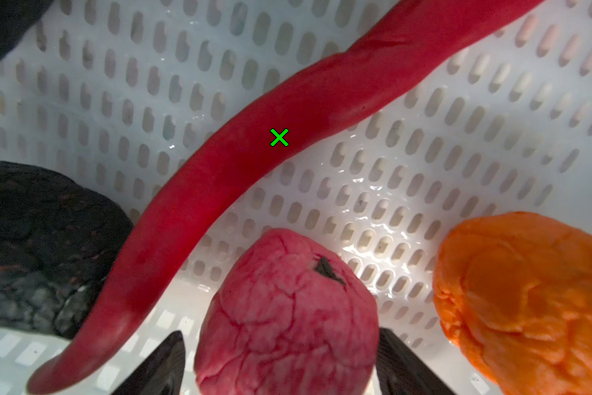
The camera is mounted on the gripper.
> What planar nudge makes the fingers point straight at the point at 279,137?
0.1 cm to the right and 6.8 cm up in the gripper frame.
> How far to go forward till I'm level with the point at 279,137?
2.9 cm or so.
